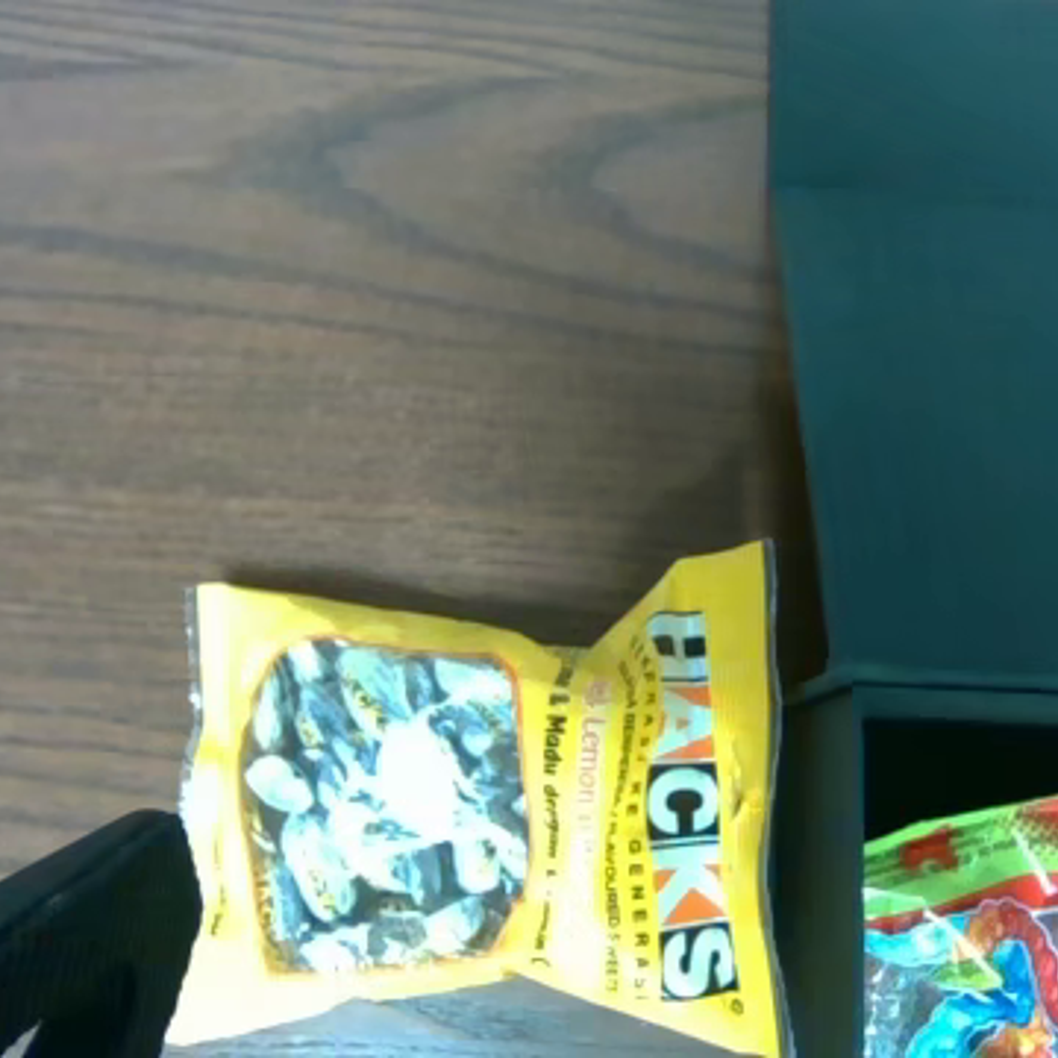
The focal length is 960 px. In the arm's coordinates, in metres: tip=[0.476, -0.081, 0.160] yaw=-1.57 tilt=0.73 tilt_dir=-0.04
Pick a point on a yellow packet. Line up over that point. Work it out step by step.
Yellow packet: pixel (477, 797)
Spot straight below the gripper: (598, 828)
Offset right in the picture ~ -0.029 m
Offset up in the picture ~ 0.006 m
Picture right, in the arm's axes = (cos(yaw), sin(yaw)) = (cos(-1.57), sin(-1.57)) = (0.001, -1.000)
Picture up, in the arm's axes = (-sin(yaw), cos(yaw)) = (1.000, 0.001)
Move = offset right * picture right + offset up * picture up = -0.029 * (0.001, -1.000) + 0.006 * (1.000, 0.001) = (0.006, 0.029) m
New position = tip + move = (0.476, -0.081) + (0.006, 0.029) = (0.482, -0.052) m
Distance to move = sqrt(0.006**2 + 0.029**2) = 0.030 m
Lined up already (within 0.02 m)? 0.030 >= 0.02, so no
